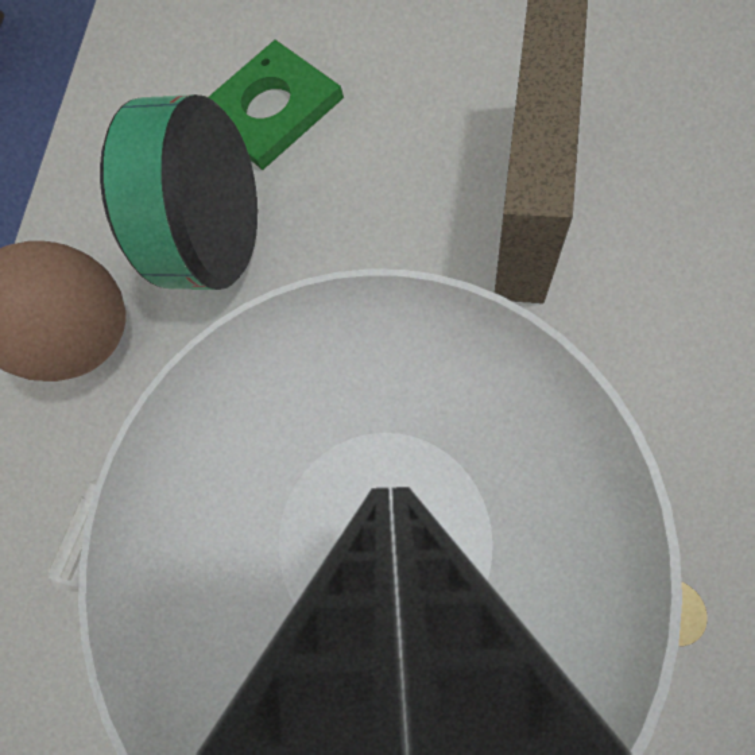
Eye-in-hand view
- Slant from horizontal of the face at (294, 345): 56°
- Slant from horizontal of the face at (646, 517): 73°
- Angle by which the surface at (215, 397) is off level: 57°
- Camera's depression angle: 70°
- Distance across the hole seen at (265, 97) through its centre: 3.0 cm
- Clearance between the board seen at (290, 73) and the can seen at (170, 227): 1.7 cm
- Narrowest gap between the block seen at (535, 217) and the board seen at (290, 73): 9.8 cm
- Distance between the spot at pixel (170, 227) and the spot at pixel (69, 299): 6.0 cm
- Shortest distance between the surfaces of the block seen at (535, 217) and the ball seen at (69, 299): 17.8 cm
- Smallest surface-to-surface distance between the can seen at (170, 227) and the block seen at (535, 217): 12.6 cm
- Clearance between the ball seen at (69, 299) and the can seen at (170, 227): 1.9 cm
